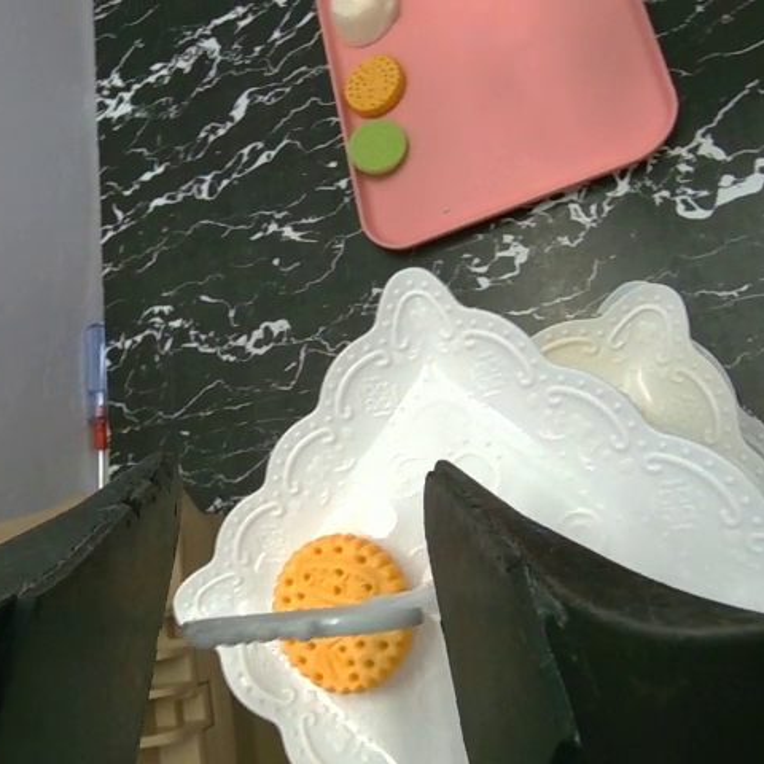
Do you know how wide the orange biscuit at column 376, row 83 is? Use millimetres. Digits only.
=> 48
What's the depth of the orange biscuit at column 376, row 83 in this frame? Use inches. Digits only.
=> 21.0
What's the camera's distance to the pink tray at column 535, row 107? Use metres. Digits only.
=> 0.477
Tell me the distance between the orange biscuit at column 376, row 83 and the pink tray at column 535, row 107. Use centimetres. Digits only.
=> 12.6
